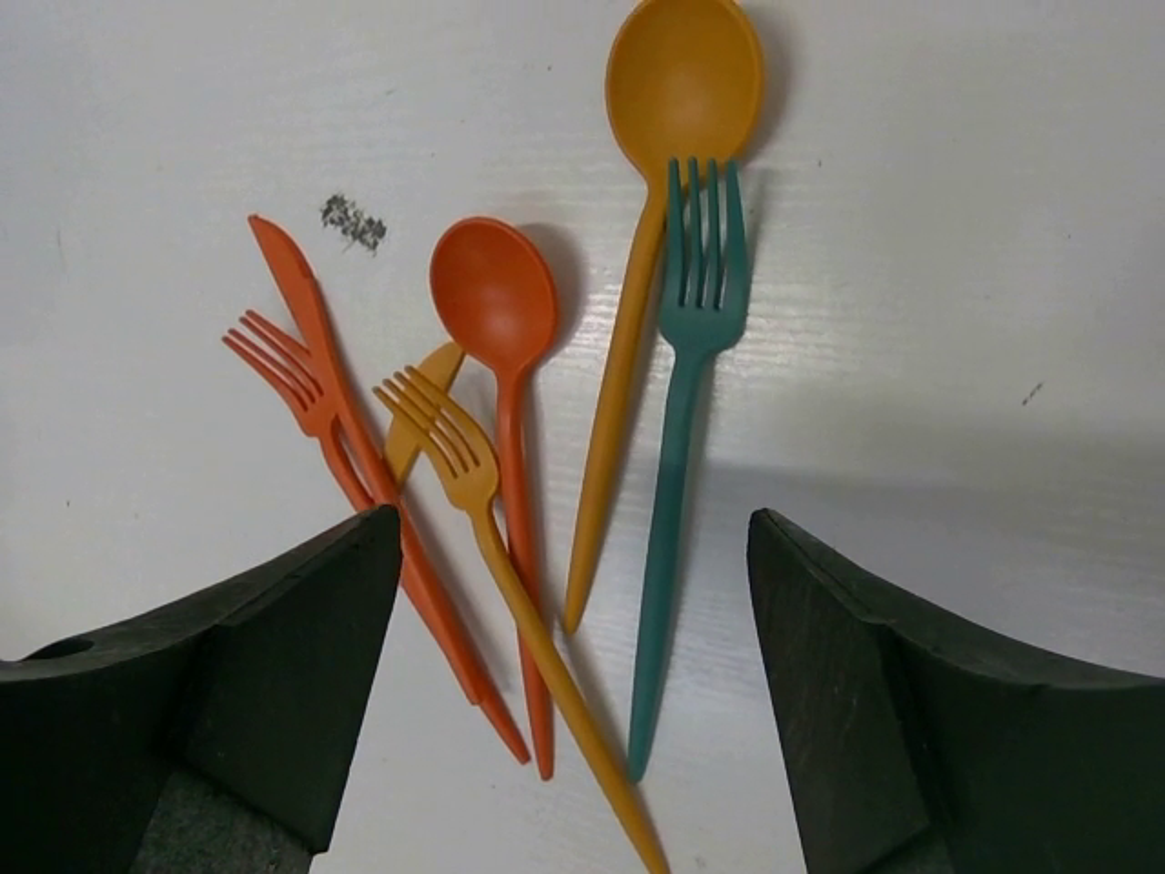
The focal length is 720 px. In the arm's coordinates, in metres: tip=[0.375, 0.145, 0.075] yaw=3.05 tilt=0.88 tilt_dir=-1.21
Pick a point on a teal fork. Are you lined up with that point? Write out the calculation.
Teal fork: pixel (672, 490)
Where the gripper would land if lowered vertically: (665, 484)
Error right in the picture ≈ 0.002 m
Error up in the picture ≈ -0.001 m
Picture right, in the arm's axes = (cos(yaw), sin(yaw)) = (cos(3.05), sin(3.05)) = (-0.996, 0.091)
Picture up, in the arm's axes = (-sin(yaw), cos(yaw)) = (-0.091, -0.996)
Move = error right × picture right + error up × picture up = 0.002 × (-0.996, 0.091) + (-0.001) × (-0.091, -0.996) = (-0.002, 0.001) m
Goal = tip + move = (0.375, 0.145) + (-0.002, 0.001) = (0.373, 0.146) m
Distance to move = √((-0.002)² + 0.001²) = 0.002 m
Lined up (within 0.02 m)? 0.002 < 0.02, so yes
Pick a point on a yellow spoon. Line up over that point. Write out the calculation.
Yellow spoon: pixel (683, 82)
Where the gripper would land if lowered vertically: (665, 484)
Error right in the picture ≈ 0.007 m
Error up in the picture ≈ 0.102 m
Picture right, in the arm's axes = (cos(yaw), sin(yaw)) = (cos(3.05), sin(3.05)) = (-0.996, 0.091)
Picture up, in the arm's axes = (-sin(yaw), cos(yaw)) = (-0.091, -0.996)
Move = error right × picture right + error up × picture up = 0.007 × (-0.996, 0.091) + 0.102 × (-0.091, -0.996) = (-0.016, -0.101) m
Goal = tip + move = (0.375, 0.145) + (-0.016, -0.101) = (0.359, 0.044) m
Distance to move = √((-0.016)² + (-0.101)²) = 0.102 m
Already lined up (within 0.02 m)? 0.102 ≥ 0.02, so no
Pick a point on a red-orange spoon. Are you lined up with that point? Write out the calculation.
Red-orange spoon: pixel (492, 294)
Where the gripper would land if lowered vertically: (665, 484)
Error right in the picture ≈ -0.051 m
Error up in the picture ≈ 0.053 m
Picture right, in the arm's axes = (cos(yaw), sin(yaw)) = (cos(3.05), sin(3.05)) = (-0.996, 0.091)
Picture up, in the arm's axes = (-sin(yaw), cos(yaw)) = (-0.091, -0.996)
Move = error right × picture right + error up × picture up = -0.051 × (-0.996, 0.091) + 0.053 × (-0.091, -0.996) = (0.046, -0.057) m
Goal = tip + move = (0.375, 0.145) + (0.046, -0.057) = (0.421, 0.088) m
Distance to move = √(0.046² + (-0.057)²) = 0.073 m
Lined up (within 0.02 m)? 0.073 ≥ 0.02, so no
